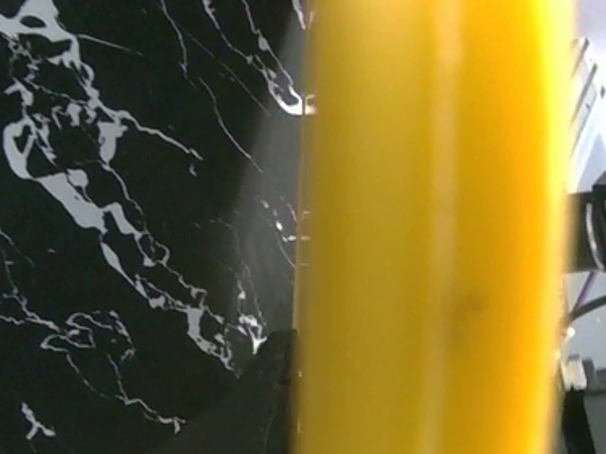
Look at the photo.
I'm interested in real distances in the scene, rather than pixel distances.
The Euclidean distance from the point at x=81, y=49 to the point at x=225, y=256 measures 10.7 centimeters.
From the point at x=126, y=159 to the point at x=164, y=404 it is 10.2 centimeters.
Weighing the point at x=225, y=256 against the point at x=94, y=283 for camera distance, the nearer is the point at x=94, y=283.
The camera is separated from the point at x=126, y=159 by 29.0 centimeters.
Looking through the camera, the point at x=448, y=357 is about 4.7 centimeters away.
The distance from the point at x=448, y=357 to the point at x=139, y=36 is 28.4 centimeters.
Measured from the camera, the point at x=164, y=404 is 28.6 centimeters away.
